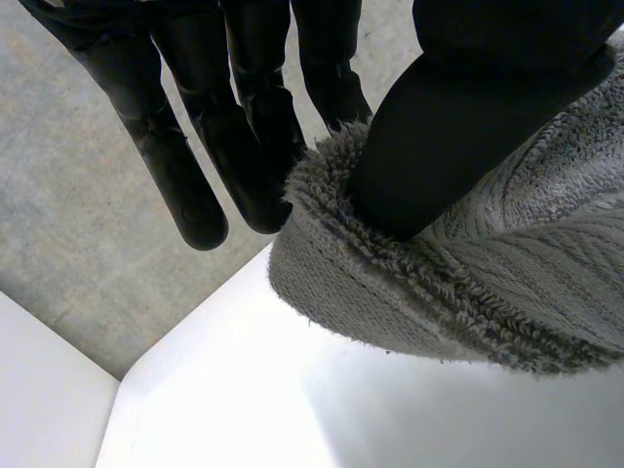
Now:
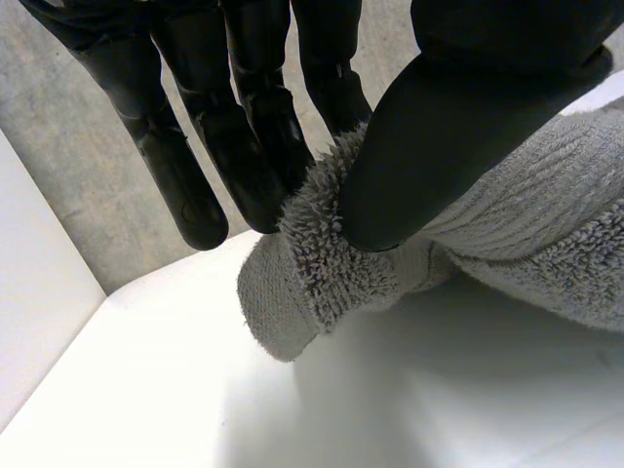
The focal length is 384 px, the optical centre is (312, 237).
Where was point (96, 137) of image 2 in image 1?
[59, 238]
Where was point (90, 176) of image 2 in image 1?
[66, 276]
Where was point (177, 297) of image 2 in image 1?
[188, 370]
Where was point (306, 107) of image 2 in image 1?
hidden
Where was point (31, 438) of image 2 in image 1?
out of view
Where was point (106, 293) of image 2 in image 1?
[118, 379]
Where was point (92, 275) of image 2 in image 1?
[99, 367]
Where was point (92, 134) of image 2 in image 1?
[54, 236]
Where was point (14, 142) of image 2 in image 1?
out of view
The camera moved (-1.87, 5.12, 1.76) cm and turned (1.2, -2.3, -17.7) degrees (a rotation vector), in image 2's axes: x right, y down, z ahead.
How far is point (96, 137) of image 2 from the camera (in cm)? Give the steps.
Match in image 1: (59, 238)
Lens distortion: small
Corrected for the turn = (59, 238) rotated by (-1.2, 2.3, 17.7) degrees = (91, 173)
Shift in y = 173 - 137 = 36 px
Pixels from centre = 173 - 237 = -64 px
Depth = (focal length * move down - pixels from centre * move ahead) / shift = (384 * 5.12 - (-64) * 1.76) / 36 = (1966.08 - (-112.64)) / 36 = 2078.72 / 36 = 57.7 cm
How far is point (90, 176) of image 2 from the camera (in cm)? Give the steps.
Match in image 1: (66, 276)
Lens distortion: small
Corrected for the turn = (66, 276) rotated by (-1.2, 2.3, 17.7) degrees = (86, 210)
Shift in y = 210 - 176 = 34 px
Pixels from centre = 210 - 237 = -27 px
Depth = (focal length * move down - pixels from centre * move ahead) / shift = (384 * 5.12 - (-27) * 1.76) / 34 = (1966.08 - (-47.52)) / 34 = 2013.6 / 34 = 59.2 cm
